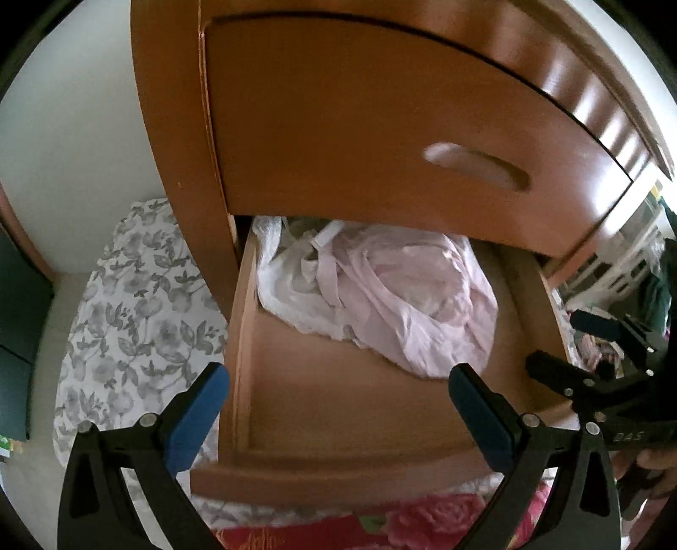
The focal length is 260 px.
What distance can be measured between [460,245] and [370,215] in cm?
10.6

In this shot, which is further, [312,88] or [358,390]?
[358,390]

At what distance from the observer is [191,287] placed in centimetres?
43.9

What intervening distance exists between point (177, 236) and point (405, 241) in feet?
1.663

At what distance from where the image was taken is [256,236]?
0.725ft

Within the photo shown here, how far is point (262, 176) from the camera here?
161 millimetres

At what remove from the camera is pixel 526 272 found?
0.956 feet

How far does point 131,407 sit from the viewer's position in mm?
305

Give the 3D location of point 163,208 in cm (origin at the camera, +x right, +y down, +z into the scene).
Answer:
(-45.0, -21.1, 53.4)

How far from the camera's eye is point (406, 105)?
118mm

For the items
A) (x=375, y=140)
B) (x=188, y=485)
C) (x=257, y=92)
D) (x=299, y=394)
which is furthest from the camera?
(x=188, y=485)

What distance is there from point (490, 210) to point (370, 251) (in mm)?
116

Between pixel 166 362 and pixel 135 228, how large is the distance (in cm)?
37.5

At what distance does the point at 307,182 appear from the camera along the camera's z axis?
16.8 cm

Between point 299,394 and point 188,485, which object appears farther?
point 188,485

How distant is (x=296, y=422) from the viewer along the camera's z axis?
20.6 centimetres

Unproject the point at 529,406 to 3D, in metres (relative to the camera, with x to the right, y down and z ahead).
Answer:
(0.238, 0.145, 0.232)

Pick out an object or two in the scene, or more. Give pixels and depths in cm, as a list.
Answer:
- open drawer [296,406]: 21.4 cm
